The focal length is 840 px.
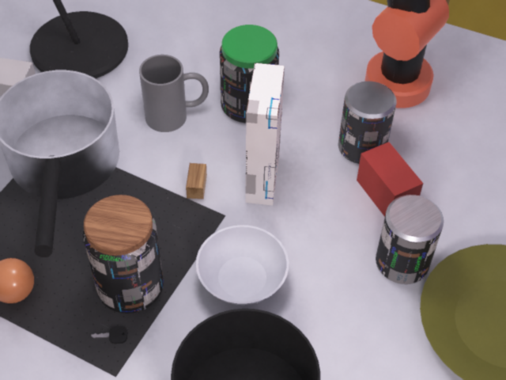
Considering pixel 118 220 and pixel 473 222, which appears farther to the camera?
pixel 473 222

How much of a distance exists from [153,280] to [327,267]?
24.3 cm

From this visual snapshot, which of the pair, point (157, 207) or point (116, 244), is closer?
point (116, 244)

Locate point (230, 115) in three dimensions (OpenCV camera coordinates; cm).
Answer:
(-3.5, -11.5, 130.9)

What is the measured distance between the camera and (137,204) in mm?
1026

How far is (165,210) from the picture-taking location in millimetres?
1208

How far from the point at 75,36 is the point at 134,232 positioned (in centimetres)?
50.6

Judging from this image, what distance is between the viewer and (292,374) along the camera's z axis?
105.2cm

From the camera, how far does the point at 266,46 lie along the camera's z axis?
122.9 centimetres

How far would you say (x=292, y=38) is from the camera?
1.435 metres

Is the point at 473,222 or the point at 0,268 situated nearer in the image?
the point at 0,268

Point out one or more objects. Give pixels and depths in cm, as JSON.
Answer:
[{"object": "can", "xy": [409, 239], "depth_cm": 105.5}, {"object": "pot", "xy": [58, 129], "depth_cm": 129.5}]

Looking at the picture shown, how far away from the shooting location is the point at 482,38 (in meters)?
1.442

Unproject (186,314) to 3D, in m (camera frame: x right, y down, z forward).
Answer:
(-0.088, 0.164, 1.106)

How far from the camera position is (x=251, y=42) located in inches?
48.57

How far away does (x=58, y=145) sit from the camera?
4.184ft

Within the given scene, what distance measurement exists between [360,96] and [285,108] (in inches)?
6.59

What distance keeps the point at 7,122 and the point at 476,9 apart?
76.18 inches
